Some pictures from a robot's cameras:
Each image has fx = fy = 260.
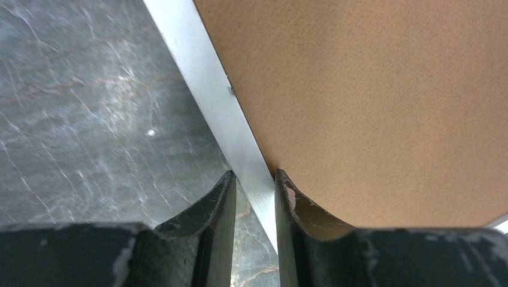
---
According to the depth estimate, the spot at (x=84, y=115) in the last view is 0.13m from the camera.
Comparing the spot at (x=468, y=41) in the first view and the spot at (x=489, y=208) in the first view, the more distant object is the spot at (x=489, y=208) in the first view.
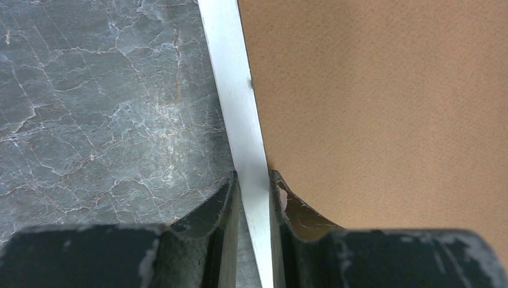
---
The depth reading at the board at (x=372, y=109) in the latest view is 0.15m.
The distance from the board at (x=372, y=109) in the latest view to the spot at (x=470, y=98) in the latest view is 0.06m.
